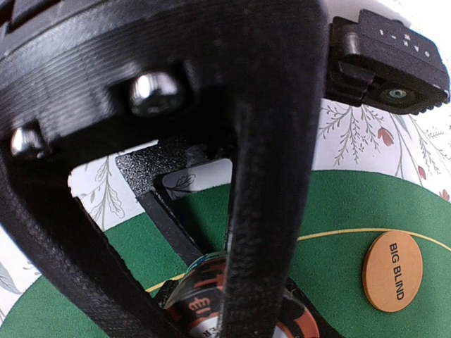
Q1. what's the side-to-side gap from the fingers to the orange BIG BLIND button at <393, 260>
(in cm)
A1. 9.4 to the right

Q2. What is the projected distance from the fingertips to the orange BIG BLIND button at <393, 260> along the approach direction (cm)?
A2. 1.2

